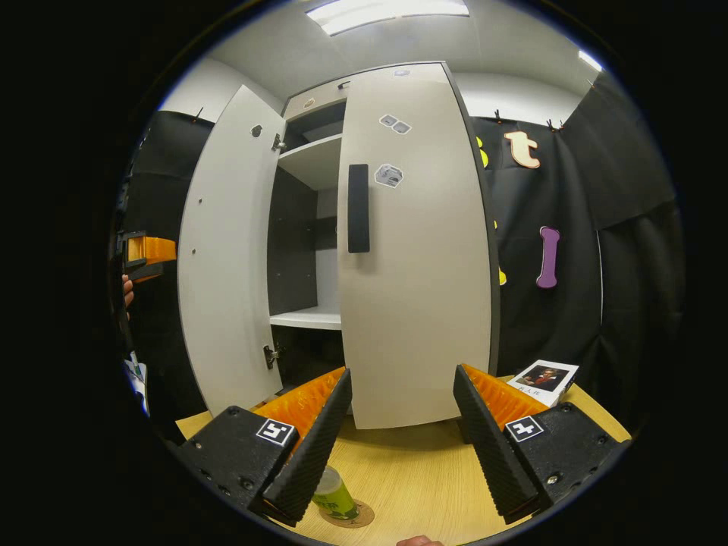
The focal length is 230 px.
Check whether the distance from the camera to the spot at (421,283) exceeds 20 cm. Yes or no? Yes
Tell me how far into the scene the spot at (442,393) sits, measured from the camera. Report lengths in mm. About 289 mm from the camera.
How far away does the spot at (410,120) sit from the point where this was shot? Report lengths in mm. 313 mm or so.
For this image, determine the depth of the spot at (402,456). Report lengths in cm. It's 30 cm away.
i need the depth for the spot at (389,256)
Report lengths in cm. Depth: 30 cm.
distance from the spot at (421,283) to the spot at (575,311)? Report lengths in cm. Best guess: 86 cm.
